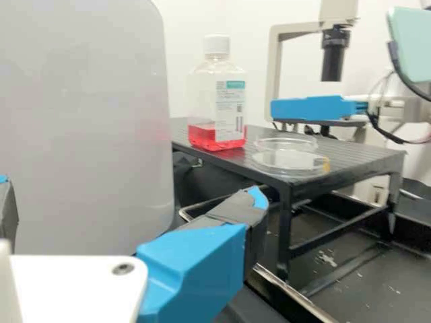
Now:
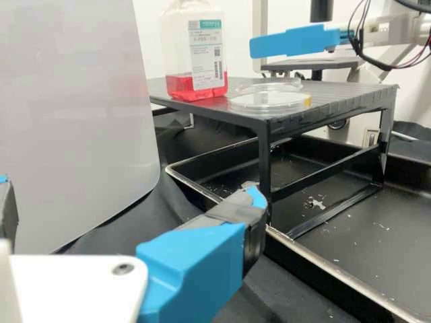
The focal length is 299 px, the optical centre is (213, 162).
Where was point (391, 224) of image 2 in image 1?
[401, 287]
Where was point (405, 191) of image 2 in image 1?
[412, 252]
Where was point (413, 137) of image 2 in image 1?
[417, 195]
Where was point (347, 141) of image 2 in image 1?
[353, 195]
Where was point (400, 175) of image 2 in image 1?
[407, 236]
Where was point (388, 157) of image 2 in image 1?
[397, 217]
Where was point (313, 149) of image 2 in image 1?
[321, 201]
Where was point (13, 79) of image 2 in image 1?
[57, 127]
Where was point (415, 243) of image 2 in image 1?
[425, 310]
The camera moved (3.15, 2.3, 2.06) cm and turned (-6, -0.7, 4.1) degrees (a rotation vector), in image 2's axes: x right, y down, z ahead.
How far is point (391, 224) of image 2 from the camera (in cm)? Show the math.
In image 1: (401, 287)
Lens distortion: too large to triangulate
Depth: about 38.1 cm
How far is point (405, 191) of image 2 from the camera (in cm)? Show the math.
In image 1: (412, 252)
Lens distortion: too large to triangulate
Depth: about 45.2 cm
